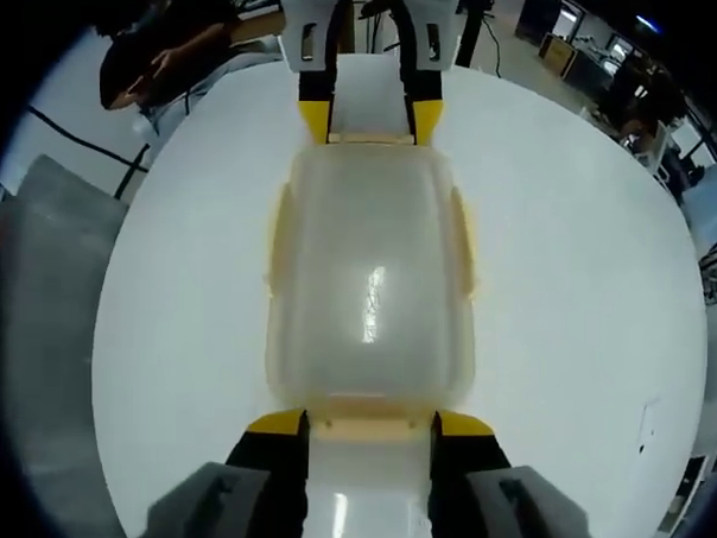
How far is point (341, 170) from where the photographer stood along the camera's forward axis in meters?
0.153

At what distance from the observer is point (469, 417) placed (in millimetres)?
84

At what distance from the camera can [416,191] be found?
15.3cm

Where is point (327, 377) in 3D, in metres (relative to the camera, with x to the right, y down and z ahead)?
(-0.016, 0.055, 0.118)

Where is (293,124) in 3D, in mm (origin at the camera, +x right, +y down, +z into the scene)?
(-59, -132, 193)

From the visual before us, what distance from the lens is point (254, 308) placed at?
0.136 metres

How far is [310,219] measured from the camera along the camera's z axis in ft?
0.463

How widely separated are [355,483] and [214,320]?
128 mm

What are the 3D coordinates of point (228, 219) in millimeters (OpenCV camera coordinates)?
(-92, -37, 158)

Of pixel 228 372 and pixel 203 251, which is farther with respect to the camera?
pixel 203 251

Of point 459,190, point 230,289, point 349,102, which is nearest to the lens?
point 230,289

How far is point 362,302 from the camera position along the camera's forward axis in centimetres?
13.0

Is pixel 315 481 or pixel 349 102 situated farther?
pixel 349 102

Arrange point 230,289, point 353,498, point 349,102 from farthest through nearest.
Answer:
1. point 349,102
2. point 230,289
3. point 353,498

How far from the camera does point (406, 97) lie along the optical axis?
0.141 metres

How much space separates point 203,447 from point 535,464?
0.719 feet

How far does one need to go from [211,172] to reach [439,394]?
23.3 centimetres

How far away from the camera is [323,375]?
4.66 inches

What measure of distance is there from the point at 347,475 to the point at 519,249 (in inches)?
7.05

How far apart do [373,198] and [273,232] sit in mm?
63

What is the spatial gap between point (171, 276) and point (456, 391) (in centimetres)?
20.1

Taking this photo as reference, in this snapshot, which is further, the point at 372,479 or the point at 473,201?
the point at 473,201

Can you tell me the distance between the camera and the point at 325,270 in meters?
0.134
